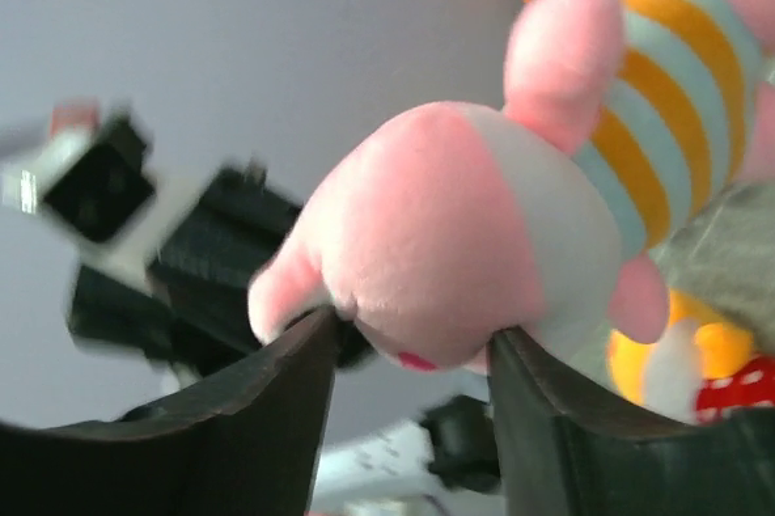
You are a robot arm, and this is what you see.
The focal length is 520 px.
Input: If you slide a card upward over the picture from the bottom, which of the pink toy at (475,220) or the yellow toy at (704,369) disappears sooner?
(A) the pink toy (B) the yellow toy
Output: (B) the yellow toy
Input: If a ripple spread out evenly in all directions from the camera, which object would it pass first, the pink toy at (475,220) or the yellow toy at (704,369)?
(A) the pink toy (B) the yellow toy
Output: (A) the pink toy
Input: From the camera's view, to catch the pink toy at (475,220) before it topples sideways into the yellow toy at (704,369), put the support on its right or left side?
(A) left (B) right
Output: (B) right
